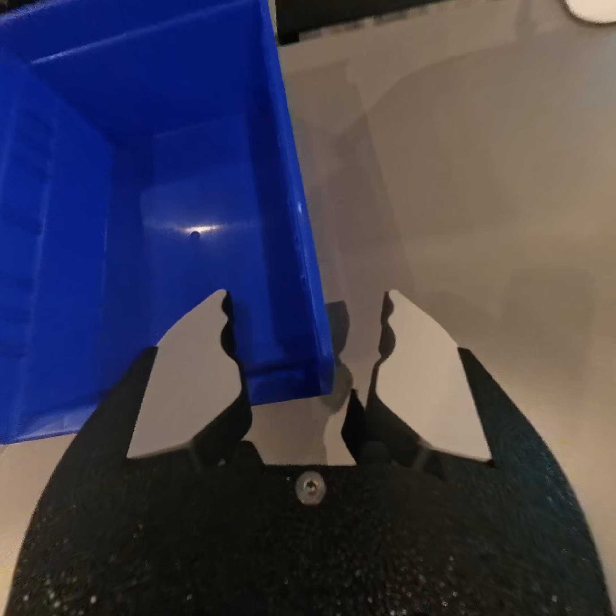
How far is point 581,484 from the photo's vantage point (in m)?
0.156

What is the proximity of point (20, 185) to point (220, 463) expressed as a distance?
10.16 inches

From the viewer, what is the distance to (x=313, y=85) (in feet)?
0.874

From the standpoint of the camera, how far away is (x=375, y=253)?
0.694 ft

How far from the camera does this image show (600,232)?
0.191 metres

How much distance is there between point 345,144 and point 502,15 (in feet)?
0.679

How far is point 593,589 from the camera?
0.136 ft

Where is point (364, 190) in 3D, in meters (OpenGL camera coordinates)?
(0.050, 0.104, -0.228)

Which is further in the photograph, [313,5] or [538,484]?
[313,5]

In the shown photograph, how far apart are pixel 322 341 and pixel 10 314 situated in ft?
0.699

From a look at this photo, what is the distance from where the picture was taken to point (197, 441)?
61 millimetres

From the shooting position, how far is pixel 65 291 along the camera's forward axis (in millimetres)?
206

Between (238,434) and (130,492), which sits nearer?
(130,492)

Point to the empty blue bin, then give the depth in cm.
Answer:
(100,200), 25.3 cm

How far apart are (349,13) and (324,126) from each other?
154 mm

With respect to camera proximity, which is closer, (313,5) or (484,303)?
(484,303)

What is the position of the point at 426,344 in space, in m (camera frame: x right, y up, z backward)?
(0.041, -0.013, -0.090)

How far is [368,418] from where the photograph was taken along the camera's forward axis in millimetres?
76
